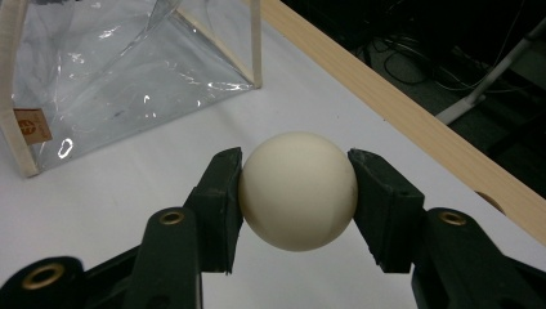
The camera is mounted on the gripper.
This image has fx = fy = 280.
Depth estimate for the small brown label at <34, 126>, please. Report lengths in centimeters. approximately 22.8 cm
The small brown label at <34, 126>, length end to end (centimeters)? approximately 3.0 cm
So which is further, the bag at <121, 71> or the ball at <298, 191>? the bag
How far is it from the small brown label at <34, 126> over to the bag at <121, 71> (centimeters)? approximately 12.8 cm
